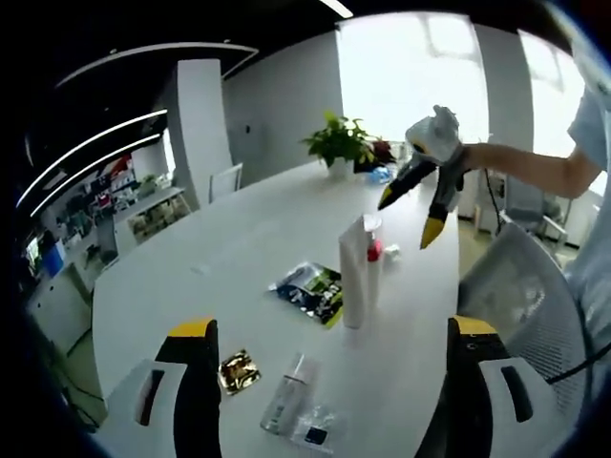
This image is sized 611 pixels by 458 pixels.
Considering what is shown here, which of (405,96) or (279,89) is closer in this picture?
(405,96)

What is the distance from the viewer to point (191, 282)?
42.2 cm

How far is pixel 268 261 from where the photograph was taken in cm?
47.6

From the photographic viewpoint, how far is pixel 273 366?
0.798 ft

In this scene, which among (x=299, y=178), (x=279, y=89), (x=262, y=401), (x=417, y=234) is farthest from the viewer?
(x=279, y=89)

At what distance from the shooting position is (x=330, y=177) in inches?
44.30

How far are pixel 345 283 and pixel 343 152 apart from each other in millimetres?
891

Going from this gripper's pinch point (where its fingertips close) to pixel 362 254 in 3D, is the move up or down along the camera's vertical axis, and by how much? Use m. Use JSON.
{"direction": "up", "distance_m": 0.029}

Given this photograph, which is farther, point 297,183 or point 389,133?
point 389,133

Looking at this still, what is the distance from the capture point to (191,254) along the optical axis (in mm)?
544

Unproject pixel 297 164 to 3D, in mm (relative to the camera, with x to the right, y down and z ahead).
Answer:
(-398, -973, 2653)

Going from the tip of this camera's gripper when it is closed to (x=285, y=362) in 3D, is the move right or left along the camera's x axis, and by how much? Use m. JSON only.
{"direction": "left", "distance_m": 0.057}

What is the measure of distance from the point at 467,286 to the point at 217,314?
19.11 inches

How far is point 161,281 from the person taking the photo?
42.9cm

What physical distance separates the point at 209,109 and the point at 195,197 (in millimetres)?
1209

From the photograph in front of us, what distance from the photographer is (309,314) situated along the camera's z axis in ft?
1.073

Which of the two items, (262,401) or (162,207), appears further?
(162,207)

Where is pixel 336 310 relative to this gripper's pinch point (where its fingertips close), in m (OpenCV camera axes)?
(0.020, 0.078, 0.203)

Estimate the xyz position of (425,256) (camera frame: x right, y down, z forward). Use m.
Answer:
(0.230, 0.049, 0.429)

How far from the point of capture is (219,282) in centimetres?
41.8

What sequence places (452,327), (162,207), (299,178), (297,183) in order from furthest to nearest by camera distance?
(162,207) > (299,178) > (297,183) > (452,327)

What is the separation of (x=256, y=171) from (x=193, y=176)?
1090 mm

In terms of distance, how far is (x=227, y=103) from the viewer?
2.603 metres

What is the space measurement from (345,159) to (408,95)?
5.183 feet

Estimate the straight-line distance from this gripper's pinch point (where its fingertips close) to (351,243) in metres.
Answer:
0.087

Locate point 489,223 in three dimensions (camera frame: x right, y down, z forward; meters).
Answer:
(1.666, -0.116, 1.570)

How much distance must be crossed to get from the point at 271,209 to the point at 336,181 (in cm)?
41.5
